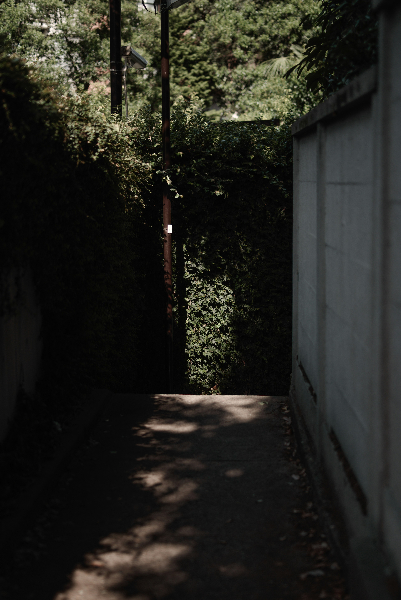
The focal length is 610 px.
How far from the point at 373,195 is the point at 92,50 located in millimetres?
24848

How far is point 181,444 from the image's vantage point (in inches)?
208

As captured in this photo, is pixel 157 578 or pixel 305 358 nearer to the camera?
pixel 157 578

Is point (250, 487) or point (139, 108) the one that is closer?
point (250, 487)

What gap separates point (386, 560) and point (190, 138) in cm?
666

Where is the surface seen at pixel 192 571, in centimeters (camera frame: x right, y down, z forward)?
(-4, 145, 328)

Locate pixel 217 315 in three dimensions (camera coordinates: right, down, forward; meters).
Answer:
(0.24, 0.21, 8.52)

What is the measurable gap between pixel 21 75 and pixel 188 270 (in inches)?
200

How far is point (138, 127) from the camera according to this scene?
8.26m

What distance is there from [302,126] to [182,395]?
10.4 feet

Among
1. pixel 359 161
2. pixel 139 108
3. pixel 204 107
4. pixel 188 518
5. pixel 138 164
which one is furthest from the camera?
pixel 204 107

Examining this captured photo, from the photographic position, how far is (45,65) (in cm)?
2267

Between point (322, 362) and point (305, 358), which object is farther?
point (305, 358)

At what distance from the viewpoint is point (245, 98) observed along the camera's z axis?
93.0ft

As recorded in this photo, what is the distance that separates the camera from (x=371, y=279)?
261 cm

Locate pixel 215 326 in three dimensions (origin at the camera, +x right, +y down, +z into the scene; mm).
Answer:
(206, 375, 8539)

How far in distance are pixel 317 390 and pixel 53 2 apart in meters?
22.7

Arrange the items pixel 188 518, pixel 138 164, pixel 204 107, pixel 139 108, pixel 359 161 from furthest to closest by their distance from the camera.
1. pixel 204 107
2. pixel 139 108
3. pixel 138 164
4. pixel 188 518
5. pixel 359 161

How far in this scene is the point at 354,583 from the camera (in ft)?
8.53

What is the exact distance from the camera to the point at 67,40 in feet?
80.5

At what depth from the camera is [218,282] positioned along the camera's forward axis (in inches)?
333

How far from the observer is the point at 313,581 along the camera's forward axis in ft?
10.3

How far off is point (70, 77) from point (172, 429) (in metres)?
22.4
